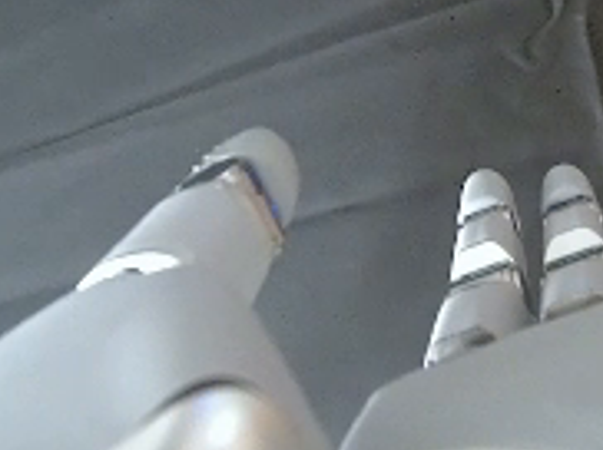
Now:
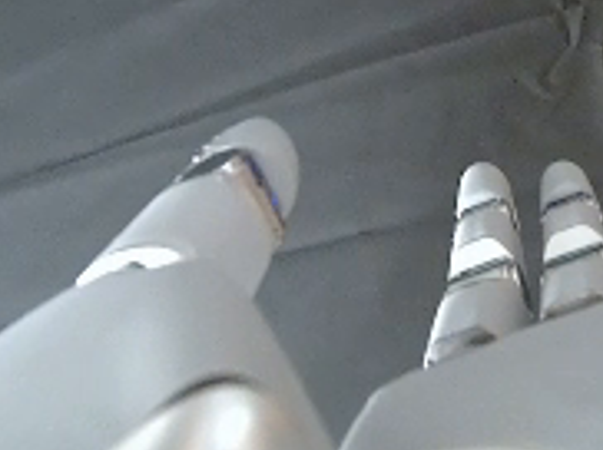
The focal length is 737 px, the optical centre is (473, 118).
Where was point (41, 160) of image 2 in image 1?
[19, 140]
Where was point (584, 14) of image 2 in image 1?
out of view
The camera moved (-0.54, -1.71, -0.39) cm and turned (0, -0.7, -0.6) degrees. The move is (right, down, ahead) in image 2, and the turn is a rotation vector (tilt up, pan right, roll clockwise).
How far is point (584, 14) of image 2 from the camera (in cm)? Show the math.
Match in image 1: out of view, so can't triangulate
Estimated depth ≈ 50.8 cm
